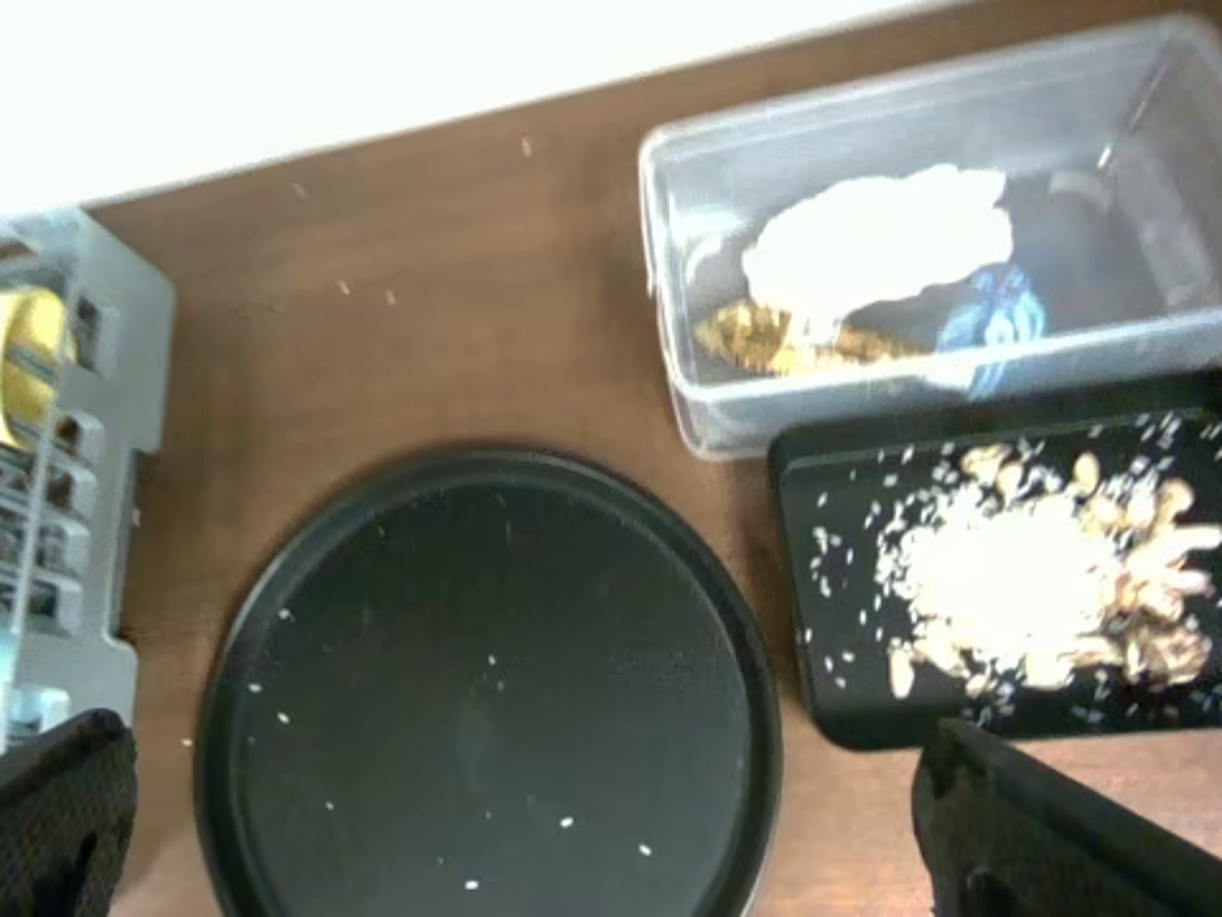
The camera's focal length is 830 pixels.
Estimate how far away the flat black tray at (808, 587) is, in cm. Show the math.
Actual size ≈ 18.8 cm
Edges: (1048, 396), (1071, 734)
Apparent size = √((1071 - 1048)² + (734 - 396)²) = 339 px
Distance from the camera = focal length · actual size / apparent size = 830 · 18.8 / 339 = 46.0 cm
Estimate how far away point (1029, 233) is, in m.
0.530
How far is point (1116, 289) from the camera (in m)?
0.507
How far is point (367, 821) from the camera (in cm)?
50.1
